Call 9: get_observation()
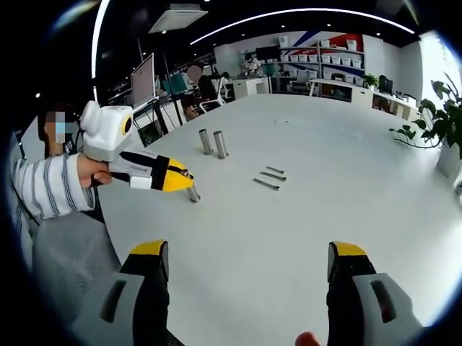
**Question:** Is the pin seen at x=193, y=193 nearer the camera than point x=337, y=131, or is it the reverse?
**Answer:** the pin seen at x=193, y=193

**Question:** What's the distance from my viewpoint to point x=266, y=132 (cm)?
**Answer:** about 44 centimetres

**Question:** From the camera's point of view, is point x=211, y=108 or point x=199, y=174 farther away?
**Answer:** point x=211, y=108

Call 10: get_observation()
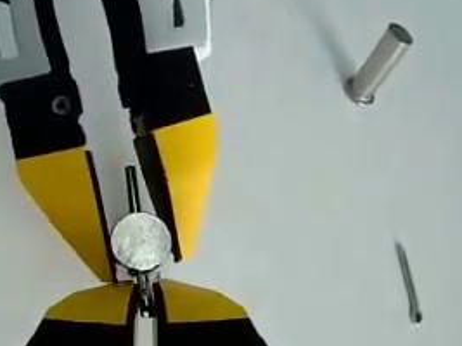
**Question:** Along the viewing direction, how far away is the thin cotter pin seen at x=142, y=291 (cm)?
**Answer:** about 11 centimetres

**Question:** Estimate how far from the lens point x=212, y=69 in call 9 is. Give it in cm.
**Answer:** about 491 centimetres

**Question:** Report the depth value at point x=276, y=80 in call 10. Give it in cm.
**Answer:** about 25 centimetres

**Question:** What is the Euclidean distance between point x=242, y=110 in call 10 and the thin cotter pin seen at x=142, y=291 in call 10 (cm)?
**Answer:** about 15 centimetres

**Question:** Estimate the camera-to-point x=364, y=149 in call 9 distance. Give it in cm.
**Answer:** about 30 centimetres

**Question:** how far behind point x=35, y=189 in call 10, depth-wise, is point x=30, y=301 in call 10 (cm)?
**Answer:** about 5 centimetres

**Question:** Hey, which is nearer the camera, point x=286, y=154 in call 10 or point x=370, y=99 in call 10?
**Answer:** point x=286, y=154 in call 10

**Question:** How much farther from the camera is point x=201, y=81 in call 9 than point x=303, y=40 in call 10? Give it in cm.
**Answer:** 178 centimetres

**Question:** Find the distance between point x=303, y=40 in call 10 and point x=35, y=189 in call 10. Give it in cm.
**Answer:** about 24 centimetres

